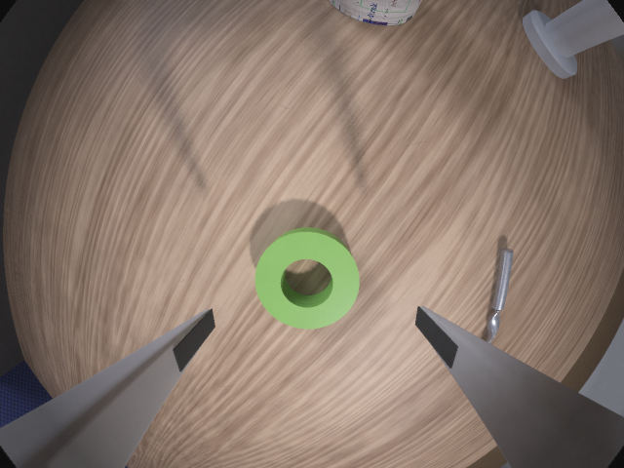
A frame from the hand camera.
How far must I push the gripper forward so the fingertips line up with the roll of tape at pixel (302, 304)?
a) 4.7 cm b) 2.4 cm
a
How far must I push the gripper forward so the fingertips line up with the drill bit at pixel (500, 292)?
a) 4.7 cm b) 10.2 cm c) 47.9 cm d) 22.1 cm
a
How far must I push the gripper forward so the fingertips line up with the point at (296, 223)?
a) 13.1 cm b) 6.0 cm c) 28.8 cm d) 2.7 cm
b
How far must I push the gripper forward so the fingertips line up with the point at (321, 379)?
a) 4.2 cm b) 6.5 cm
b
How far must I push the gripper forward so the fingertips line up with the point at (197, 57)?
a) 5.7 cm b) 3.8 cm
a
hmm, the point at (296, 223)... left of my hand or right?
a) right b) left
b
